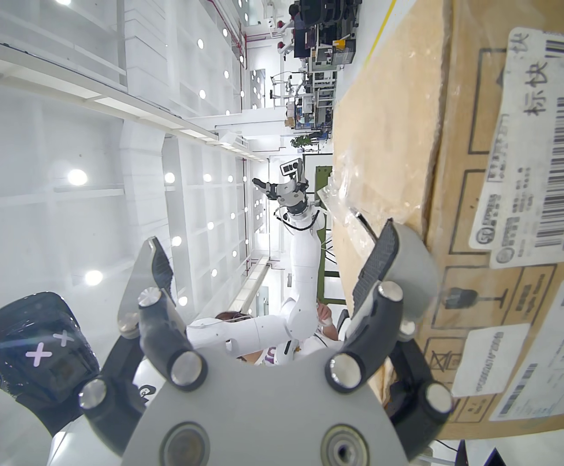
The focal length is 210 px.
Looking through the camera, the spot at (280,248) is about 664 cm away.
The z-distance from the camera to the spot at (106,196) is 327 cm.
The spot at (296,167) and the spot at (54,124) sit about 386 cm from each other.
The distance between the lens and the spot at (439,88) is 6 cm.
